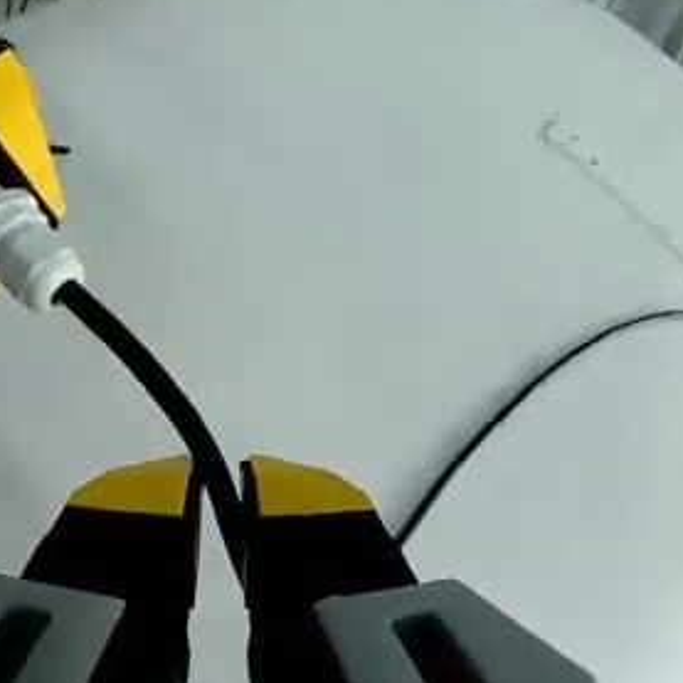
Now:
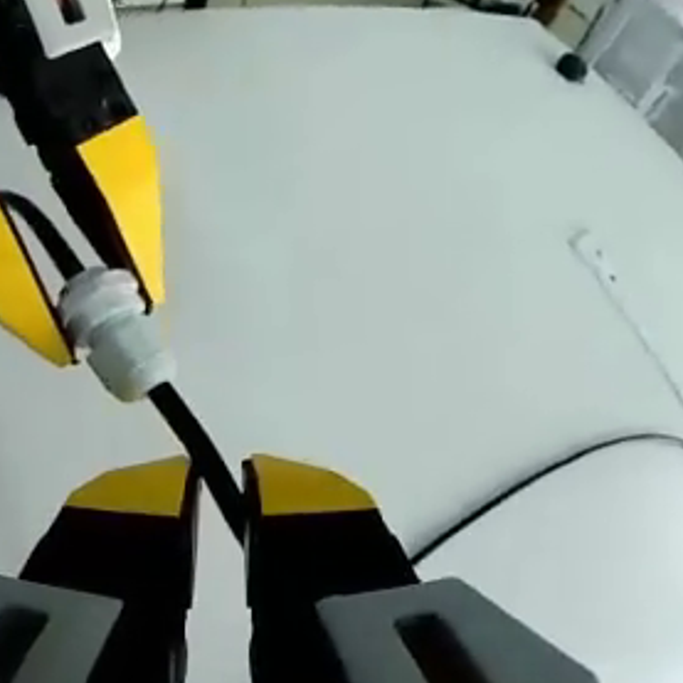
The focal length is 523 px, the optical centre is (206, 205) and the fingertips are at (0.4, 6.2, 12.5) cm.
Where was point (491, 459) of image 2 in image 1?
[499, 359]
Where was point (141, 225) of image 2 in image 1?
[27, 143]
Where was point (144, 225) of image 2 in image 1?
[29, 142]
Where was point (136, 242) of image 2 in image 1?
[26, 160]
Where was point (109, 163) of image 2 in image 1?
out of view
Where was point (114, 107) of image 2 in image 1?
out of view
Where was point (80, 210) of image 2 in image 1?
out of view
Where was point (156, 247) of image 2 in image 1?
[46, 160]
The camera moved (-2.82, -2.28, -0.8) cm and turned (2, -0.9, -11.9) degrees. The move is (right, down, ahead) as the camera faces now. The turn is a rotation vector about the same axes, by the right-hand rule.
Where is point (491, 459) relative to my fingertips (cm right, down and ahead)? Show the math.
Match in image 1: (499, 359)
Lens distortion: too large to triangulate
Depth: about 27.4 cm
Right of the camera: about 18.6 cm
Down from the camera: about 16.6 cm
From the fingertips = (right, down, depth) - fingertips = (18.6, 16.6, 27.4) - (0.4, 6.2, 12.5) = (18.2, 10.4, 14.9) cm
Is that point where the fingertips would close? no
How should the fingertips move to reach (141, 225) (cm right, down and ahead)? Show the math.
Match in image 1: (27, 143)
Lens distortion: small
Without the rotation = (27, 143) rotated by (-2, 0.9, 11.9) degrees = (51, 127)
Shift in y = 127 - 225 = -98 px
Pixels from centre = 127 - 205 = -78 px
Depth = (focal length * move down - pixels from centre * move ahead) / shift = (523 * (-2.28) - (-78) * (-0.8)) / (-98) = (-1192.44 - 62.4) / (-98) = -1254.84 / (-98) = 12.8 cm
Right of the camera = (x - centre x) * depth / focal length = (141 - 206) * 12.8 / 523 = -1.6 cm
Down from the camera = (y - centre y) * depth / focal length = (225 - 205) * 12.8 / 523 = 0.5 cm
From the fingertips = (right, down, depth) - fingertips = (-1.6, 0.5, 12.8) - (0.4, 6.2, 12.5) = (-2.0, -5.7, 0.3) cm
Is that point where the fingertips would close? no
